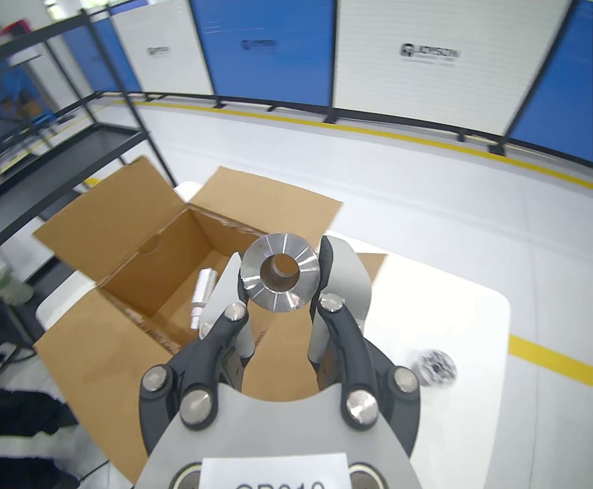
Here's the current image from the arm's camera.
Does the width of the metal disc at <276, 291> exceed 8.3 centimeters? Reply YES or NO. NO
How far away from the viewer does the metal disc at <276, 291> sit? Estimated at 100 millimeters.
